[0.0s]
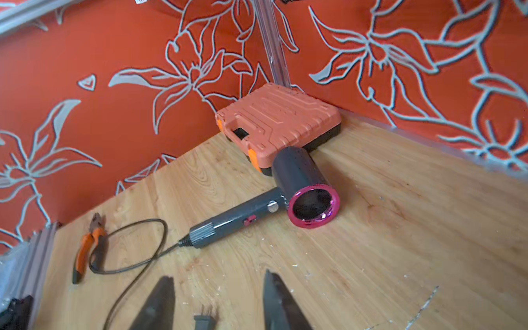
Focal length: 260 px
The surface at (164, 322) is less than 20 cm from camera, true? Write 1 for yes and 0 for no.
1
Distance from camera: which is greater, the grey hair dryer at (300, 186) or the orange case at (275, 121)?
The orange case
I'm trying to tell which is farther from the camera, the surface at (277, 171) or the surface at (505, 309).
The surface at (277, 171)
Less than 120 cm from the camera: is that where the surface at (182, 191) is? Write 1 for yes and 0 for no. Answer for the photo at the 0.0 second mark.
1
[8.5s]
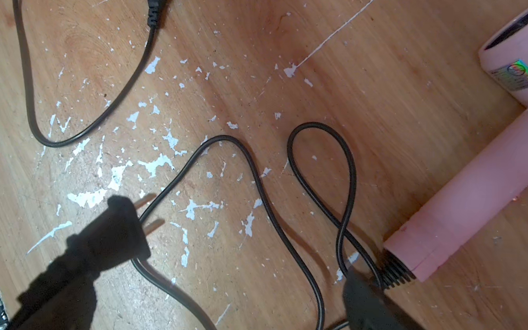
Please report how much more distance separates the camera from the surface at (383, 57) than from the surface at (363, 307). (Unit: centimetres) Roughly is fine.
~18 cm
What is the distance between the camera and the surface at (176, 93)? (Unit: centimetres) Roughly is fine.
~25 cm
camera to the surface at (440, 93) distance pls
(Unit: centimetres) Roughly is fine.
~28 cm
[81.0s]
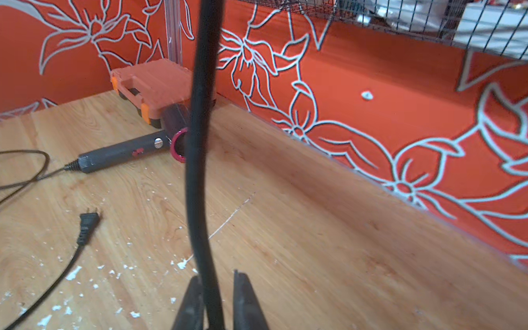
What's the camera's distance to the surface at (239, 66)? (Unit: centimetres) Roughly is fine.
~70 cm
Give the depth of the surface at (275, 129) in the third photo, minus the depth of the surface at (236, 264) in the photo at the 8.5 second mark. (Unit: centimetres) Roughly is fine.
40 cm
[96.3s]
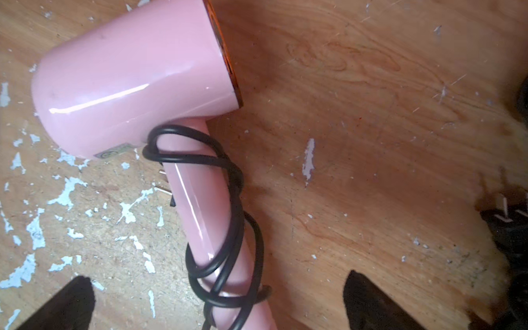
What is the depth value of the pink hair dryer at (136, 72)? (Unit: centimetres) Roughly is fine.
~13 cm
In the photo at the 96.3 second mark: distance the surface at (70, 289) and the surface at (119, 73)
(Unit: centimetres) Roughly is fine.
~10 cm
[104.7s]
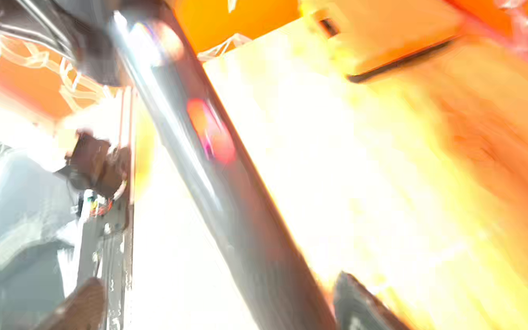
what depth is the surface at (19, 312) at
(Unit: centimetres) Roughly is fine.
~45 cm
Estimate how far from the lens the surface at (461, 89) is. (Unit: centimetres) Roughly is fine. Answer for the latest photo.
~48 cm
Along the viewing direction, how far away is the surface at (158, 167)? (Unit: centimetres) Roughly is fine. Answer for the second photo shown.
~25 cm
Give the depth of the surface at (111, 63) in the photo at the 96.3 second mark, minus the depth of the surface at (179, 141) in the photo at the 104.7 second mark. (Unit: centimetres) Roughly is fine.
3 cm
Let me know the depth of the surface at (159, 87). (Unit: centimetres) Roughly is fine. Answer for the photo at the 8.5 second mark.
~25 cm
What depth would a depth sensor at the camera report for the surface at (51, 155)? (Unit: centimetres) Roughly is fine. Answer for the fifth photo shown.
~38 cm
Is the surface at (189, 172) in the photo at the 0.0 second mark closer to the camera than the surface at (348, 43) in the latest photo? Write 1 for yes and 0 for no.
0
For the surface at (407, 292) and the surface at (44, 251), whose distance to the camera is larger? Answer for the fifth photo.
The surface at (44, 251)
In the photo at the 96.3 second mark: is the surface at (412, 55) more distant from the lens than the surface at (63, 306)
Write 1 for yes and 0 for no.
1
